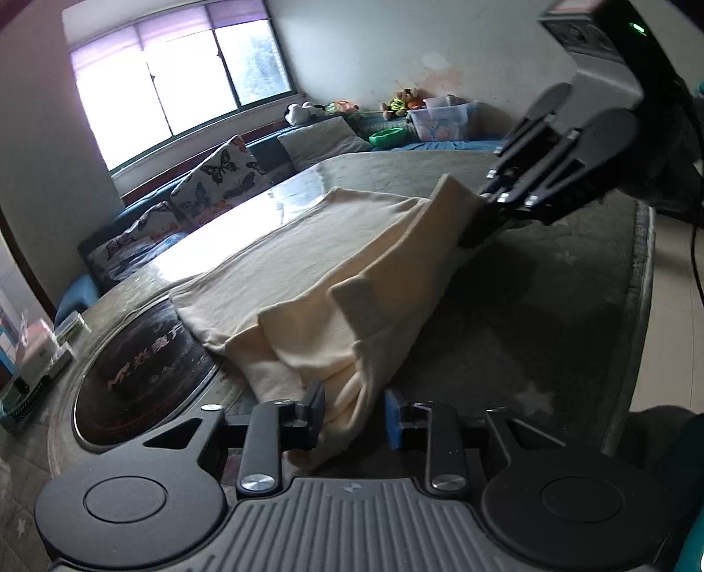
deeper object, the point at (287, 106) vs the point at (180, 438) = The point at (287, 106)
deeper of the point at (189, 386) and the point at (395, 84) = The point at (395, 84)
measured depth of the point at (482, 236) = 19.8 centimeters
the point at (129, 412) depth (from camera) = 22.1 centimeters
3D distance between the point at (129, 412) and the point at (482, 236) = 30.9 centimeters
